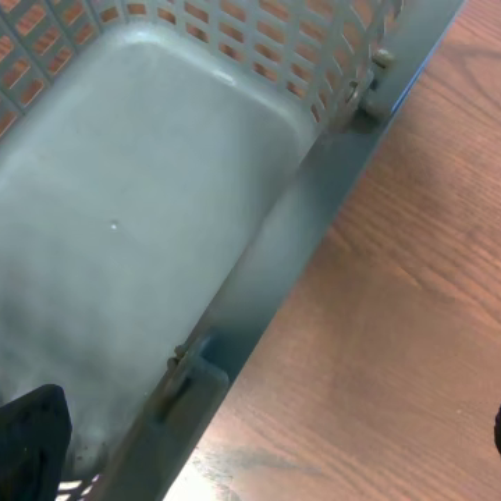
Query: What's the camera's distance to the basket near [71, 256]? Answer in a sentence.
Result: Looking through the camera, the basket near [71, 256] is about 394 mm away.
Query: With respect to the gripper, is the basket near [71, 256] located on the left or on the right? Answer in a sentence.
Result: To center on the basket near [71, 256], the arm must translate left.
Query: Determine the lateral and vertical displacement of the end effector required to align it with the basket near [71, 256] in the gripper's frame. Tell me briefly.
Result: Shift 182 mm left and 106 mm down.
